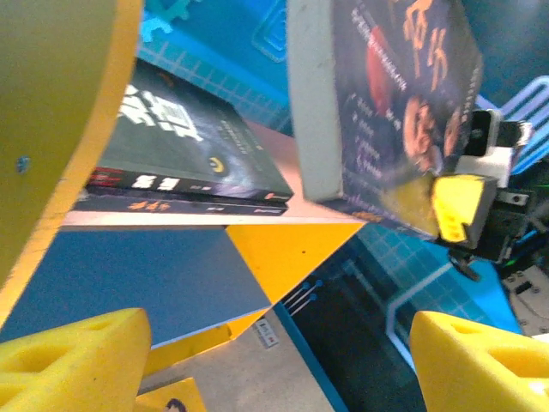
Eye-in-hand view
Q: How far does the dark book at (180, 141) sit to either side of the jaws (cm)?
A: left by 7.5 centimetres
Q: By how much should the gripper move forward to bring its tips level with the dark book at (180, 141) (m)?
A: around 0.177 metres
